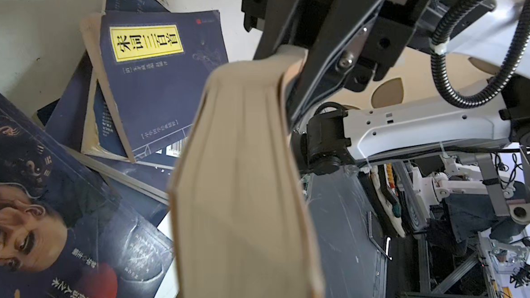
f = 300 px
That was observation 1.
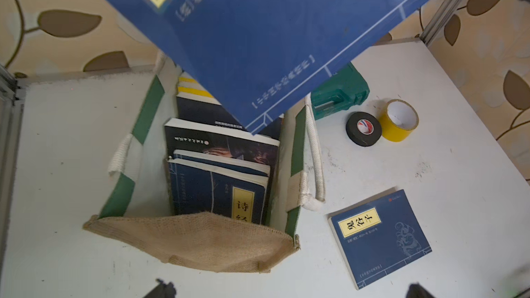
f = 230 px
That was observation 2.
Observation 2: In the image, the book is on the right.
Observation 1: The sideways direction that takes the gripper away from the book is right.
